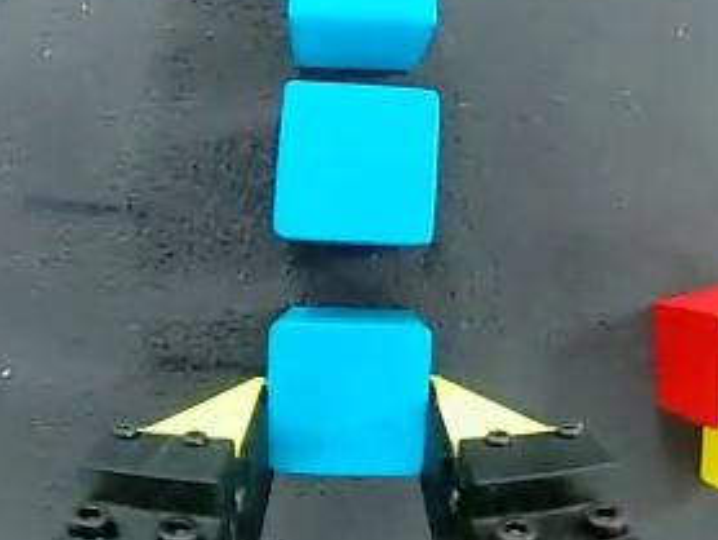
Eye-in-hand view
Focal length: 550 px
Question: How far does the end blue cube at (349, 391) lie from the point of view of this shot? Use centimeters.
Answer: 10.0 centimeters.

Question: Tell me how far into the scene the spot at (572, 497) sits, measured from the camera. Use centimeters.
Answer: 7.1 centimeters.

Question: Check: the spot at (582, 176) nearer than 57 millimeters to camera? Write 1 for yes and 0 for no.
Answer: 0

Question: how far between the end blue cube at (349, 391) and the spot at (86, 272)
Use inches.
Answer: 3.0 inches.

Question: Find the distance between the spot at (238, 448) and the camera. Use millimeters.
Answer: 84 millimeters.

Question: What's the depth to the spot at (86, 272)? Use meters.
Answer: 0.127 meters.

